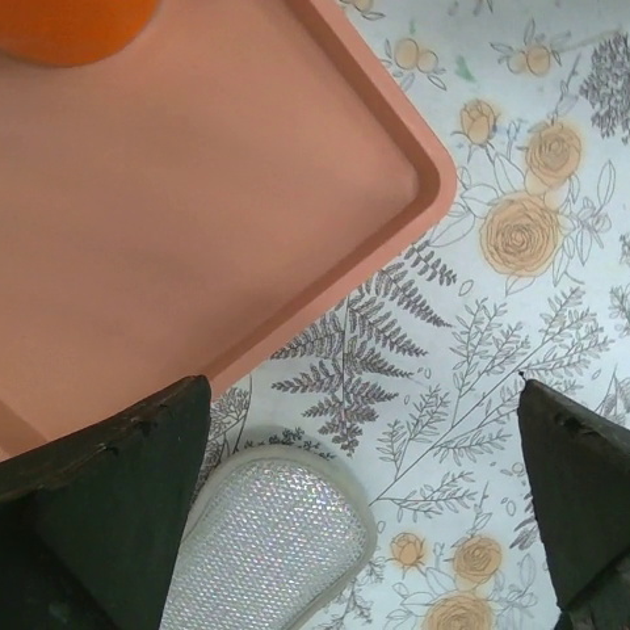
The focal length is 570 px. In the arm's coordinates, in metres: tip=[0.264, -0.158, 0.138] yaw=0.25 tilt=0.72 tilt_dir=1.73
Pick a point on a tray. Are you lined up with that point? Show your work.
Tray: at (159, 196)
Spot straight below the gripper: (343, 319)
Gap right in the image ≈ -0.078 m
Gap up in the image ≈ 0.057 m
Image right, in the arm's axes = (cos(yaw), sin(yaw)) = (cos(0.25), sin(0.25)) = (0.969, 0.247)
Image up, in the arm's axes = (-sin(yaw), cos(yaw)) = (-0.247, 0.969)
Move = gap right · image right + gap up · image up = -0.078 · (0.969, 0.247) + 0.057 · (-0.247, 0.969) = (-0.090, 0.036) m
Target = tip + move = (0.264, -0.158) + (-0.090, 0.036) = (0.174, -0.122) m
Distance to move = √((-0.090)² + 0.036²) = 0.097 m
Lined up (within 0.02 m)? 0.097 ≥ 0.02, so no
